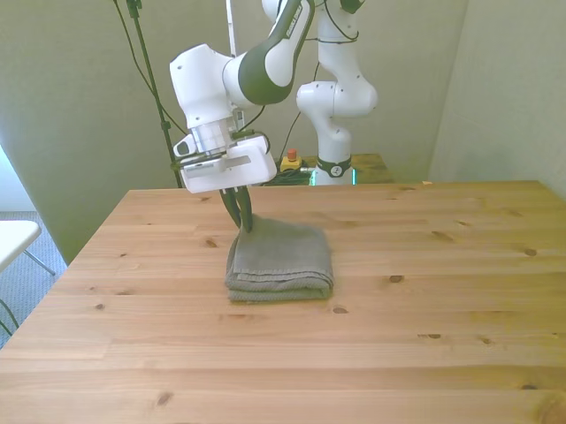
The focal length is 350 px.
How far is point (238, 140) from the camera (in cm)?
64.1
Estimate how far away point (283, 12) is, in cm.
62.1
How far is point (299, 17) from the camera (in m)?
0.636
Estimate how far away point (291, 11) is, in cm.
62.3
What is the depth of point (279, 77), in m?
0.585
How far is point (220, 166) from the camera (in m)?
0.667
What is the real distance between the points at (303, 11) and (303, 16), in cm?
1.1
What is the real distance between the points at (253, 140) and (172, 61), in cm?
18.8
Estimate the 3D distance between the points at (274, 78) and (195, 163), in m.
0.230
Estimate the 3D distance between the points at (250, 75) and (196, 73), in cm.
9.3
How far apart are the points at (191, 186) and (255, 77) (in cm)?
26.1
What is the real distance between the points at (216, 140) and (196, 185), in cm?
12.4
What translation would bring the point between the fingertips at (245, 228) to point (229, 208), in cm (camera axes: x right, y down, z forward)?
-3.0, -4.0, -1.7
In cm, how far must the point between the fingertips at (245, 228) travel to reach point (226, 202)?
6.6
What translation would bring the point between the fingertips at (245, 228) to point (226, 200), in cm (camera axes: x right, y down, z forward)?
-3.5, -5.6, -2.3
